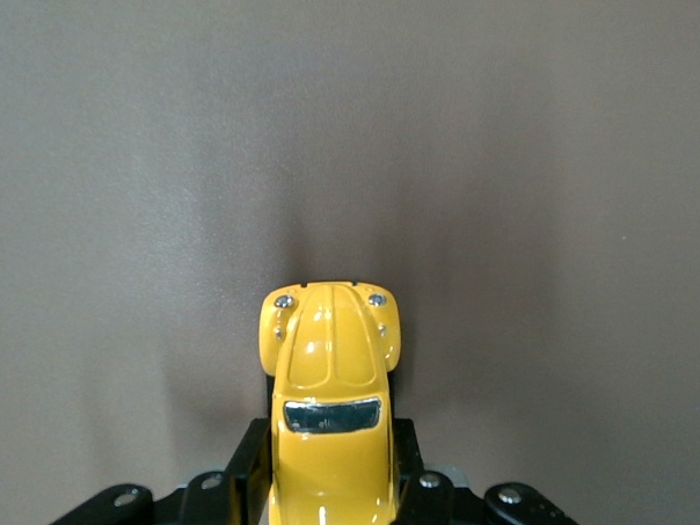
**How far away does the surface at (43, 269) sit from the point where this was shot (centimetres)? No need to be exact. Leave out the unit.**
15

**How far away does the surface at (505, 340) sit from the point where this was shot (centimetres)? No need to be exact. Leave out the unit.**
17

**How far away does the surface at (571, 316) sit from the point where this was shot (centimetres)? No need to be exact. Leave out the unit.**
17

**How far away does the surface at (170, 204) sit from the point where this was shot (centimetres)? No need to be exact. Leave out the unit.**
15

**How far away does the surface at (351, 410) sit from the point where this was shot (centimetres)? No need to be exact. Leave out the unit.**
13

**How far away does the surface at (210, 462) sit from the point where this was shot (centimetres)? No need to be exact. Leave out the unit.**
16

